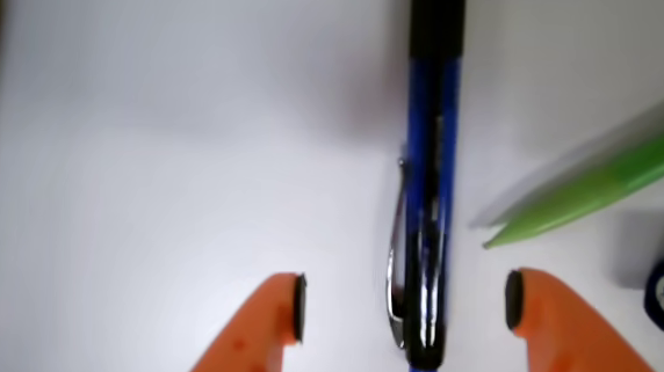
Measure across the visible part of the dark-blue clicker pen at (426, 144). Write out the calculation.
True size: about 1.0 cm
Edge pixels: (406, 143), (455, 146)
Apparent size = sqrt((455 - 406)^2 + (146 - 143)^2) = 49 px
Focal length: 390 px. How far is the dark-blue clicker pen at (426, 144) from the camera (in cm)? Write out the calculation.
Distance from the camera = focal length * true size / apparent size = 390 * 1.0 / 49 = 8.0 cm
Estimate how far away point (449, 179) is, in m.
0.09
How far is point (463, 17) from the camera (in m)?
0.08
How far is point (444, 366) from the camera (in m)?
0.10
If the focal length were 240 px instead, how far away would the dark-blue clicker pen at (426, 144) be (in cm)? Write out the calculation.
Distance from the camera = focal length * true size / apparent size = 240 * 1.0 / 49 = 4.9 cm
